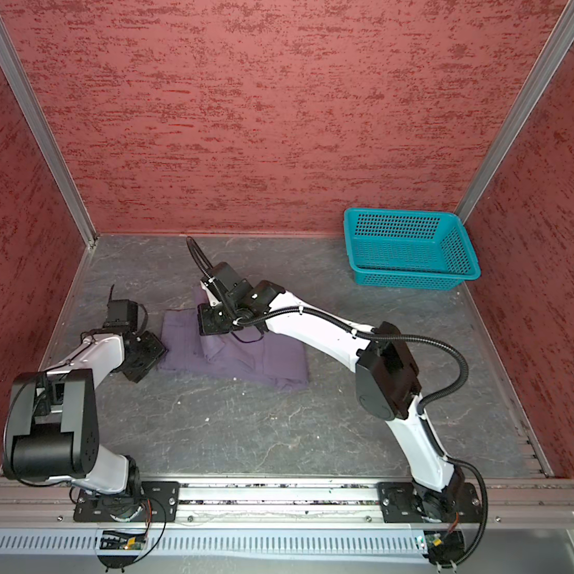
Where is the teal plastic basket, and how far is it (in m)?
(386, 247), 1.209 m
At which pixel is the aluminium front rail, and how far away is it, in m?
(50, 503), 0.767 m
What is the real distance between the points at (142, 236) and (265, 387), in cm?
66.1
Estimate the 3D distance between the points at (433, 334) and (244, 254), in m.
0.592
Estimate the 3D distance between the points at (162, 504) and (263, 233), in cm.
82.5
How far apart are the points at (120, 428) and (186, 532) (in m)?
0.257
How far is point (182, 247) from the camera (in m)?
1.212
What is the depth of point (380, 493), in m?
0.763
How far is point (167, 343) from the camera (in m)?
0.953
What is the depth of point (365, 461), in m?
0.812
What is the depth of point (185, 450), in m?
0.823
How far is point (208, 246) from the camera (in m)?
1.213
